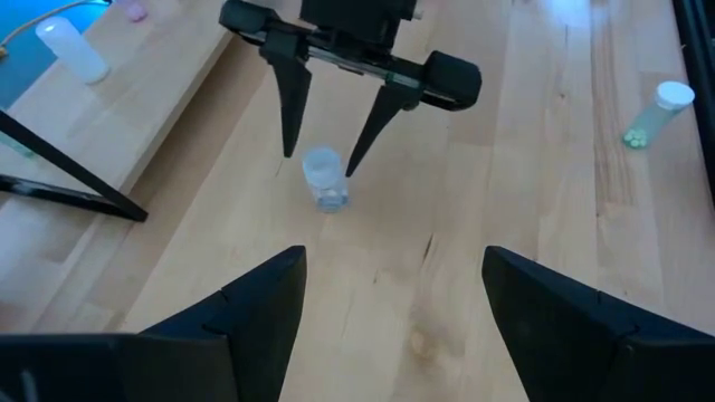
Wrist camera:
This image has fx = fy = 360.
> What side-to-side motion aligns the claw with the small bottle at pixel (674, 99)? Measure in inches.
9.8 inches right, roughly.
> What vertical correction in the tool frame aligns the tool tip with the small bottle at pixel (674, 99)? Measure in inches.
It's 1.4 inches up in the gripper's frame.
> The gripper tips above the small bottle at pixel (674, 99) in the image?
No.
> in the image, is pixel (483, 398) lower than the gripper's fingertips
Yes.
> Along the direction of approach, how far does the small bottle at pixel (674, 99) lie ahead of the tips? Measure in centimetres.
21.3 centimetres forward.
